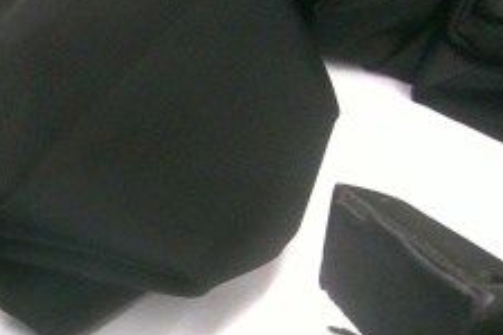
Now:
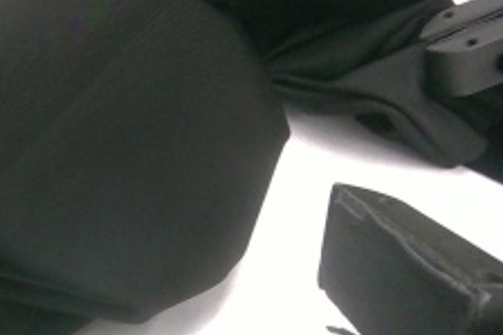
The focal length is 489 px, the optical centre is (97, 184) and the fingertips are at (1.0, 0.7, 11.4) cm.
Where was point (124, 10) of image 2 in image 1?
out of view
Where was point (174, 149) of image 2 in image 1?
[228, 120]
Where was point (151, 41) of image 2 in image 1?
[206, 9]
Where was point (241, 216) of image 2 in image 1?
[295, 191]
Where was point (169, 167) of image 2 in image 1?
[224, 138]
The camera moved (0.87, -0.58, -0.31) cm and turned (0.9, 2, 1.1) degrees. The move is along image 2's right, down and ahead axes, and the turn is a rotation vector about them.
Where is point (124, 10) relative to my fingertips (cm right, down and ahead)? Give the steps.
Match in image 1: out of view, so can't triangulate
Estimated depth ≈ 13.2 cm
Right of the camera = (x - centre x) · depth / focal length = (124 - 97) · 13.2 / 489 = 0.7 cm
Down from the camera = (y - centre y) · depth / focal length = (10 - 184) · 13.2 / 489 = -4.7 cm
From the fingertips = (right, down, depth) - fingertips = (0.7, -4.7, 13.2) - (1.0, 0.7, 11.4) = (-0.3, -5.4, 1.8) cm
Between the fingers? no
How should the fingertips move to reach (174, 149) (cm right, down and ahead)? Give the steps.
Match in image 1: (228, 120)
Lens distortion: small
With the camera's turn undone = (228, 120) rotated by (-0.9, -2, -1.1) degrees = (208, 126)
Parallax in x = 208 - 174 = 34 px
Pixels from centre = 208 - 97 = 111 px
Depth = (focal length · move right - pixels from centre · move ahead) / parallax = (489 · 0.87 - 111 · (-0.31)) / 34 = (425.43 - (-34.41)) / 34 = 459.84 / 34 = 13.5 cm
Right of the camera = (x - centre x) · depth / focal length = (174 - 97) · 13.5 / 489 = 2.1 cm
Down from the camera = (y - centre y) · depth / focal length = (149 - 184) · 13.5 / 489 = -1.0 cm
From the fingertips = (right, down, depth) - fingertips = (2.1, -1.0, 13.5) - (1.0, 0.7, 11.4) = (1.1, -1.7, 2.1) cm
Between the fingers? no
